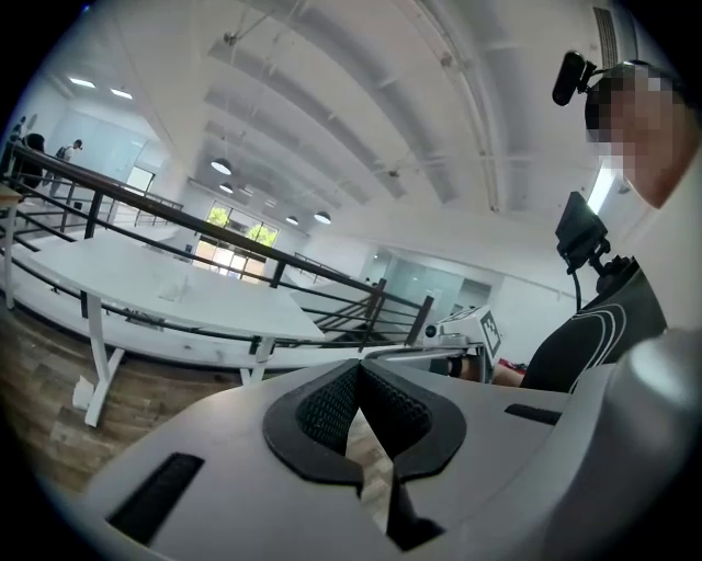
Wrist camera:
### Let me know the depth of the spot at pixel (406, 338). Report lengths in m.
3.46 m

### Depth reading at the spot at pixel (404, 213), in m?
4.52 m

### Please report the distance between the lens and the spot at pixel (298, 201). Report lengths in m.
6.52 m

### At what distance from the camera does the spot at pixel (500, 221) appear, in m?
2.82 m

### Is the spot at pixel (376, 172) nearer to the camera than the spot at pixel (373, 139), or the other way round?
The spot at pixel (373, 139)

